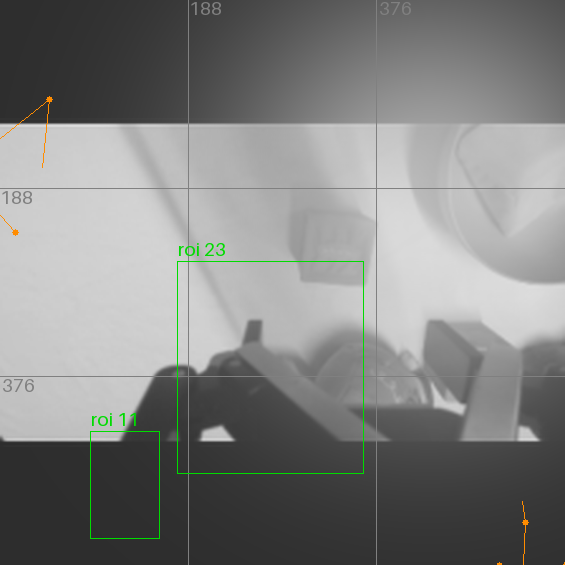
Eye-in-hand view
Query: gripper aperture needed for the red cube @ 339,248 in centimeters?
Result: Roughly 5.8 cm
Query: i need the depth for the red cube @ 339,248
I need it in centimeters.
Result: Roughly 24.7 cm
